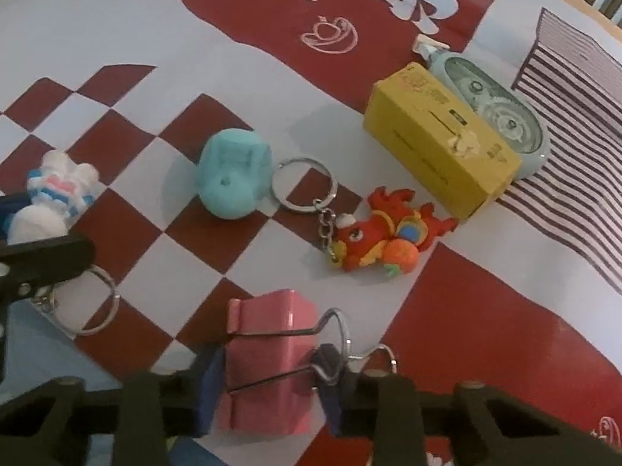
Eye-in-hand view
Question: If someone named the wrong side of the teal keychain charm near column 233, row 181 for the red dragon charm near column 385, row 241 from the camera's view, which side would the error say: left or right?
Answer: left

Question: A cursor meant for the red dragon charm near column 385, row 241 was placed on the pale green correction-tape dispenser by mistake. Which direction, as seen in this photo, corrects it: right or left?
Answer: left

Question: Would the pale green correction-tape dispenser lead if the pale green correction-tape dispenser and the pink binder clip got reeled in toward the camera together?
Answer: no

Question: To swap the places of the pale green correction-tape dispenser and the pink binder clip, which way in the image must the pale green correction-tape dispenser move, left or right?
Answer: left

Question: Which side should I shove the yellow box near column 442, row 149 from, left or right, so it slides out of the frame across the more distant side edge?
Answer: right

